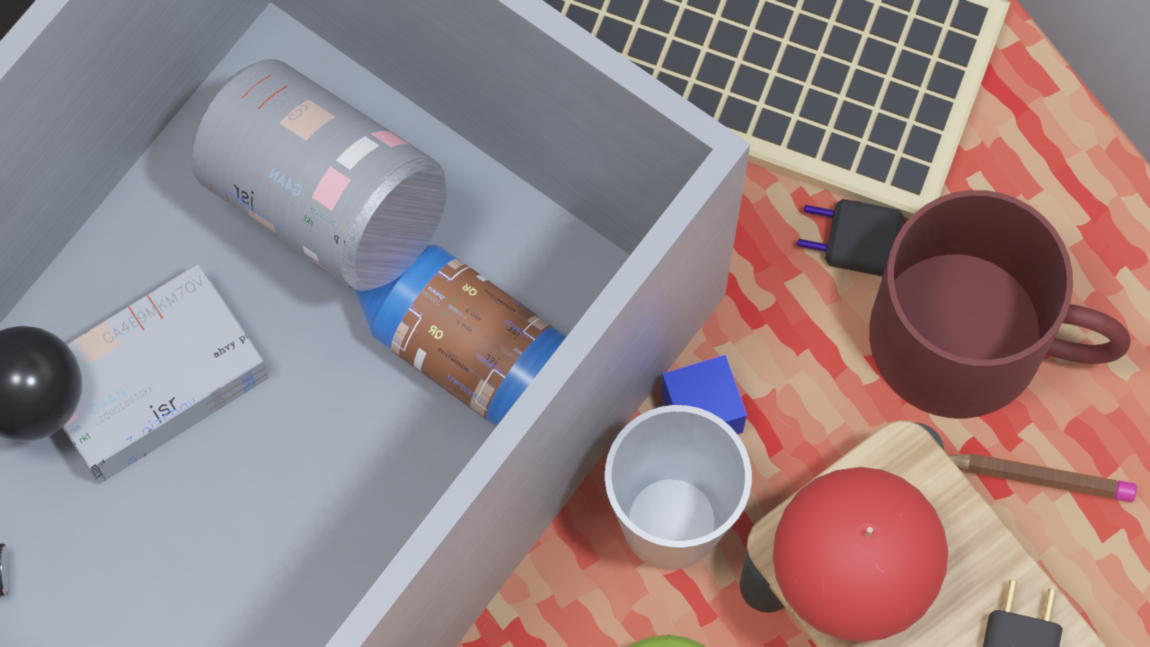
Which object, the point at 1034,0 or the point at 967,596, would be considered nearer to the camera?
the point at 967,596

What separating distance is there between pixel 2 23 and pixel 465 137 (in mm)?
376

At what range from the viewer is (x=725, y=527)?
1.460m

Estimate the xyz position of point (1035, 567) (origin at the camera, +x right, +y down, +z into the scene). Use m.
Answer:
(0.221, 0.117, 1.486)

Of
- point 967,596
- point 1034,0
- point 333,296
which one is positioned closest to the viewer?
point 967,596

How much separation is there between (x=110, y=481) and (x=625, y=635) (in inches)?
10.65

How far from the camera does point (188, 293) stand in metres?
1.555

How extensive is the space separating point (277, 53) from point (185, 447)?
21.9 centimetres

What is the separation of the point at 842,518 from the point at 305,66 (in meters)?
0.405

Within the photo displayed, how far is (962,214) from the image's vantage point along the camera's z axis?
153.6 centimetres

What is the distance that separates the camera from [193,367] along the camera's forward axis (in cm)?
154.3

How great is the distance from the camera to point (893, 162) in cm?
160.0

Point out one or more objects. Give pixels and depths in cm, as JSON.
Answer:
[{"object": "box", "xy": [158, 372], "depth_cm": 154.2}, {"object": "plug", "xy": [857, 235], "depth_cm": 158.7}]

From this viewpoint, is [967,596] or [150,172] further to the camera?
[150,172]

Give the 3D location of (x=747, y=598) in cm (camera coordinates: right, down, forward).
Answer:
(8.6, 13.6, 153.3)

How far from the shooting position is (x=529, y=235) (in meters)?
1.599

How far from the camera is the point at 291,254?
159.5cm

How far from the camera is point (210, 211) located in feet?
5.254
